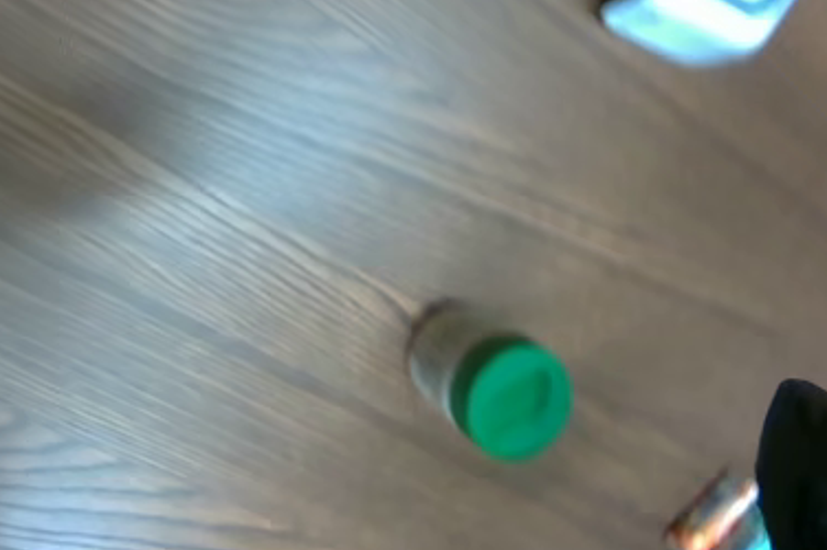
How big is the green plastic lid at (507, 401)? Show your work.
Physical span ≈ 6.4 cm
Opposite edges: (471, 438), (554, 356)
Span in pixels = √((554 - 471)² + (438 - 356)²) = 117 px
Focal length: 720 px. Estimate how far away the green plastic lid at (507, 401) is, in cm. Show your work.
Distance = focal length × physical span / span in pixels = 720 × 6.4 / 117 = 39.4 cm
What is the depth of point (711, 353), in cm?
54.1
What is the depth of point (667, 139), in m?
0.51
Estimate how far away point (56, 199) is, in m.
0.39
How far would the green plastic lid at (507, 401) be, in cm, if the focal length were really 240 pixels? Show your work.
Distance = focal length × physical span / span in pixels = 240 × 6.4 / 117 = 13.1 cm
